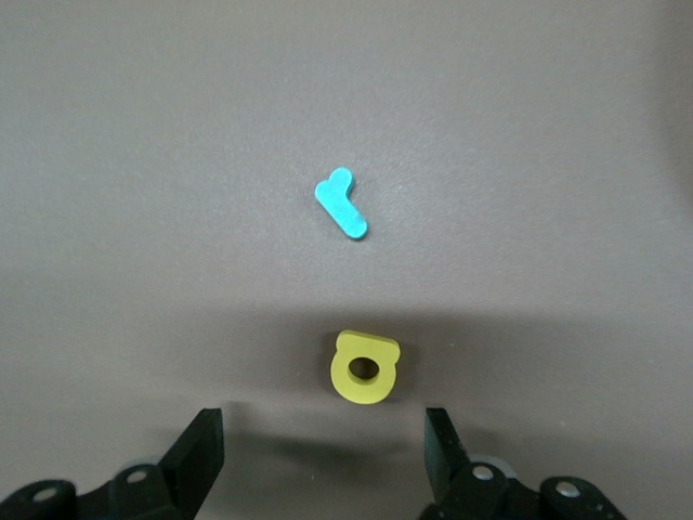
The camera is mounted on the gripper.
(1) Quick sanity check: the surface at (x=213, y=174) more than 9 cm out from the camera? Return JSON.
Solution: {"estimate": true}
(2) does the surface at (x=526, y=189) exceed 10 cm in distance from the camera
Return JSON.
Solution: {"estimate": true}
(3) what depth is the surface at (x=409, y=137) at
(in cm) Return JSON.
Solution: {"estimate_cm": 16.2}
